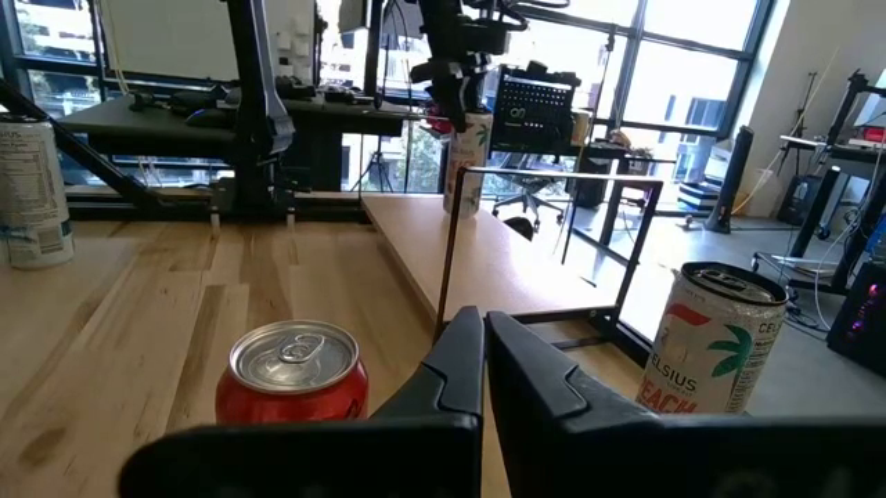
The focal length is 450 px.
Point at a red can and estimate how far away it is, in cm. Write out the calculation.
Location: (294, 379)
Edge pixels: (226, 372), (364, 372)
Apparent size = 364 - 226 = 138 px
Physical size ~ 5.5 cm
Depth = focal length * physical size / apparent size = 450 * 5.5 / 138 = 17.9 cm
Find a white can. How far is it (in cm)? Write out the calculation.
Location: (35, 220)
Edge pixels: (19, 117), (41, 267)
Apparent size = sqrt((41 - 19)**2 + (267 - 117)**2) = 152 px
Physical size ~ 15.4 cm
Depth = focal length * physical size / apparent size = 450 * 15.4 / 152 = 45.6 cm
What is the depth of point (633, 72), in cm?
403.4
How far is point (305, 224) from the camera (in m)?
0.714
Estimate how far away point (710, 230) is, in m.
4.266
